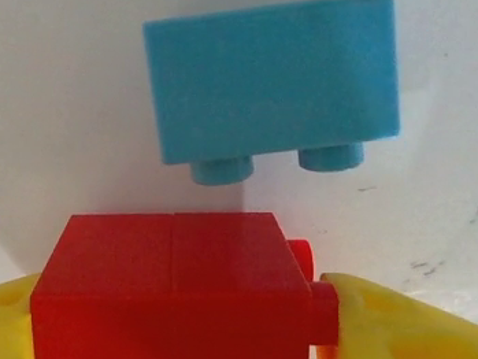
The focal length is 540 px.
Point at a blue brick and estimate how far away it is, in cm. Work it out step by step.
Pixel: (299, 76)
Opposite edges: (155, 108), (396, 75)
Size in the image = sqrt((396 - 155)^2 + (108 - 75)^2) = 243 px
True size ≈ 3.1 cm
Distance from the camera = focal length * true size / size in the image = 540 * 3.1 / 243 = 6.9 cm
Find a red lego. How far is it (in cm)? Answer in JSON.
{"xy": [177, 322], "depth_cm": 7.6}
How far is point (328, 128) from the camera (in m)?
0.069
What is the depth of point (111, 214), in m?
0.107
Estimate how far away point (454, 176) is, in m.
0.102
